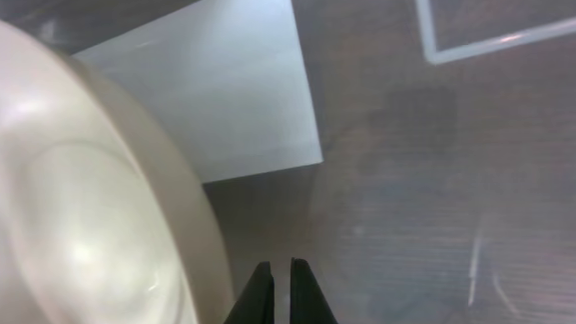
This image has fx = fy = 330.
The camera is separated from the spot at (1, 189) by 165 mm.
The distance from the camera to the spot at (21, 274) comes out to 172 mm.
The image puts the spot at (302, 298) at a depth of 73 mm.
